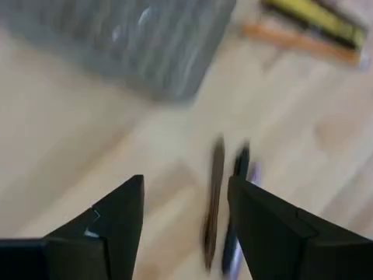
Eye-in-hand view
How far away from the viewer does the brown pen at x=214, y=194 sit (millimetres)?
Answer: 264 mm
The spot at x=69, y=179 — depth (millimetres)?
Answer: 213 mm
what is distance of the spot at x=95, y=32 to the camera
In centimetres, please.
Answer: 20.9 cm
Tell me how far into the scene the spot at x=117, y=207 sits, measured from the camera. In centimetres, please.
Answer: 7.2 cm
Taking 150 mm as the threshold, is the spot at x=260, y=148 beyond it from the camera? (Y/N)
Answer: Y
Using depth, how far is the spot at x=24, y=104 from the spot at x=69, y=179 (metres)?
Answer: 0.073 m
